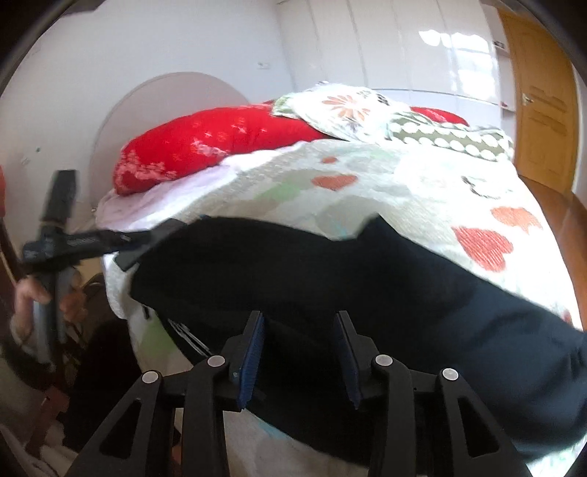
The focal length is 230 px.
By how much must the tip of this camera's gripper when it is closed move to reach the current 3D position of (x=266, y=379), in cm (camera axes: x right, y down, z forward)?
(-2.1, 4.9, 1.6)

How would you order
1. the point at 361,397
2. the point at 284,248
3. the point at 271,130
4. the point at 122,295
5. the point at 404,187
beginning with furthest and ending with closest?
the point at 271,130 → the point at 404,187 → the point at 122,295 → the point at 284,248 → the point at 361,397

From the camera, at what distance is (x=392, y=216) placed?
29.6 cm

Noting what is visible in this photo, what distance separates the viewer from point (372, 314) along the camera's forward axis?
0.166 meters

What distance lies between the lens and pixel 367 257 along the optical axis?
0.205 m

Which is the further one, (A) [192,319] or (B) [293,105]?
(B) [293,105]

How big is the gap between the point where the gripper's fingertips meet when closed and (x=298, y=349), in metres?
0.030

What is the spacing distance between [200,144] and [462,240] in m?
0.854

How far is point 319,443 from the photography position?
11.0 centimetres

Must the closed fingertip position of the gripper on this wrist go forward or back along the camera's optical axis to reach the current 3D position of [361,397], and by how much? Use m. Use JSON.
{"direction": "back", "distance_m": 0.067}

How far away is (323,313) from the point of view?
0.175 m

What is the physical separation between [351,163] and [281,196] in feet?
0.673

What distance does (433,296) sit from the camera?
15.6 cm

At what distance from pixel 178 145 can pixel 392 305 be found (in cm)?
89.0

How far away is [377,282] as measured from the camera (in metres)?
0.184

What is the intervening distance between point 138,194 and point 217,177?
0.486 m

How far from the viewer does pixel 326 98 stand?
667mm

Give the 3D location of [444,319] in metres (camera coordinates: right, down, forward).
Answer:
(0.115, 0.045, 0.142)

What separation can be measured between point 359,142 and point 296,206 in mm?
449

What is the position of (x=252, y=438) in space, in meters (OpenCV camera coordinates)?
(-0.029, 0.127, 0.122)

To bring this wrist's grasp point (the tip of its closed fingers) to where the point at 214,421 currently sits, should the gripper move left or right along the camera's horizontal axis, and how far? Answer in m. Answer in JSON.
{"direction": "left", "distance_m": 0.023}

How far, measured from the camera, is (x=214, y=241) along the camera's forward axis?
26.4 cm

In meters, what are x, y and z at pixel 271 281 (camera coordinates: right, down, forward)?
(-0.022, 0.020, 0.209)

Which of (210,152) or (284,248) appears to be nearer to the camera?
(284,248)

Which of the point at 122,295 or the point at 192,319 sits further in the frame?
the point at 122,295

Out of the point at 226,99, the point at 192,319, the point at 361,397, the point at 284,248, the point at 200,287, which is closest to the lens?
the point at 361,397

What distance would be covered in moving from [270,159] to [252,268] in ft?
1.690
